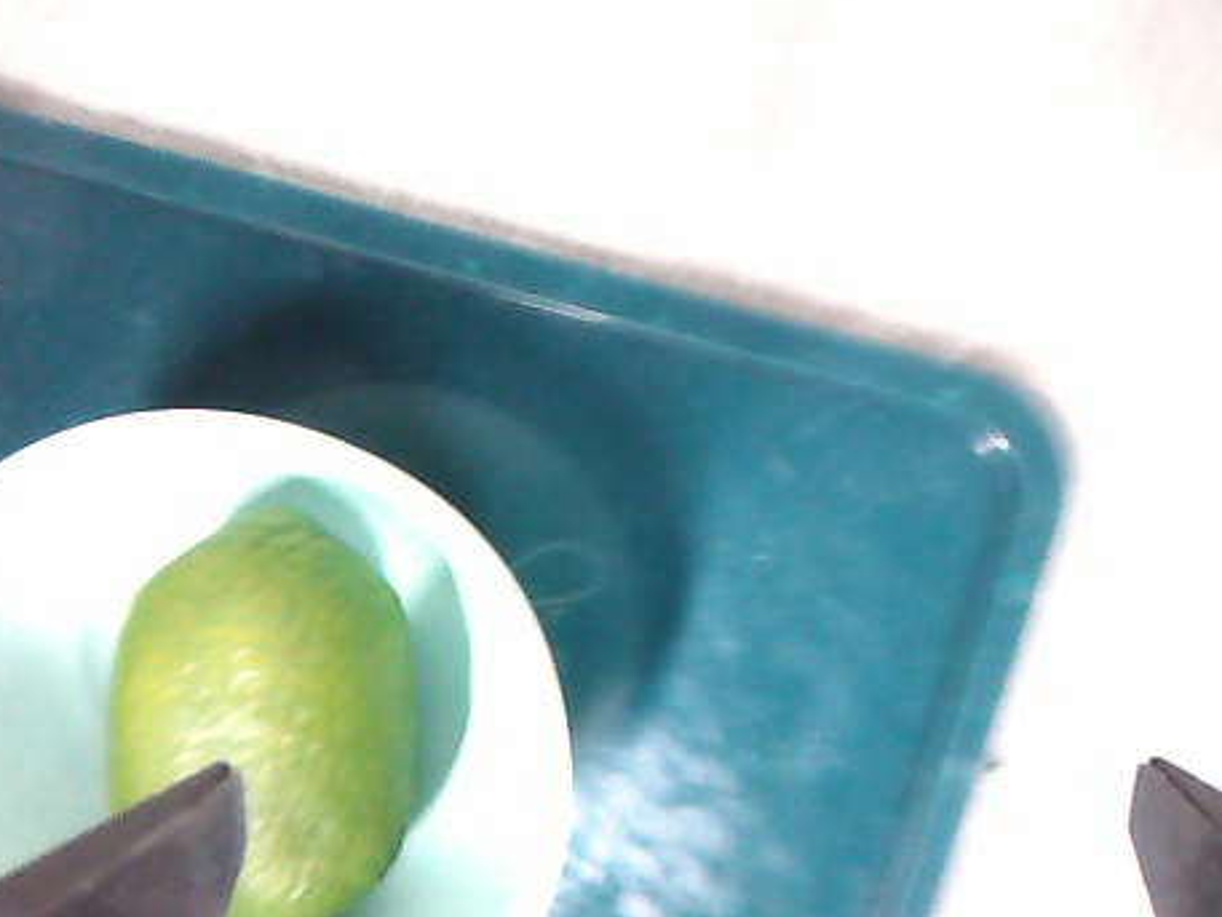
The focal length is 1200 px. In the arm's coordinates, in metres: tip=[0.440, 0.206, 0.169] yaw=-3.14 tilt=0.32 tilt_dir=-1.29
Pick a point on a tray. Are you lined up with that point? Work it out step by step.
Tray: at (776, 528)
Spot straight below the gripper: (744, 612)
Offset right in the picture ≈ 0.006 m
Offset up in the picture ≈ 0.018 m
Picture right, in the arm's axes = (cos(yaw), sin(yaw)) = (cos(-3.14), sin(-3.14)) = (-1.000, -0.002)
Picture up, in the arm's axes = (-sin(yaw), cos(yaw)) = (0.002, -1.000)
Move = offset right * picture right + offset up * picture up = 0.006 * (-1.000, -0.002) + 0.018 * (0.002, -1.000) = (-0.006, -0.018) m
Goal = tip + move = (0.440, 0.206) + (-0.006, -0.018) = (0.434, 0.188) m
Distance to move = sqrt((-0.006)^2 + (-0.018)^2) = 0.019 m
Lined up (within 0.02 m)? 0.019 < 0.02, so yes
